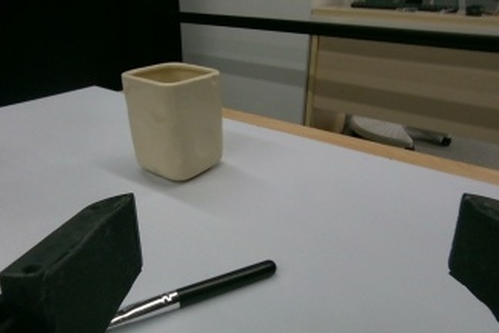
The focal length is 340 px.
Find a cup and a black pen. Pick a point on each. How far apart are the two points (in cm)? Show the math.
Cup: at (173, 99), depth ~ 30.9 cm
Black pen: at (221, 284), depth ~ 22.9 cm
Difference across the image ~ 15.7 cm
Depth difference = 30.9 - 22.9 = 8.0 cm
Straight-line distance = sqrt(difference across the image**2 + depth difference**2) = sqrt(15.7**2 + 8.0**2) = 17.6 cm
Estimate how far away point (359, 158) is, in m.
0.427
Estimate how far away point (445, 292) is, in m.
0.238
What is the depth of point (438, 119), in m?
1.324
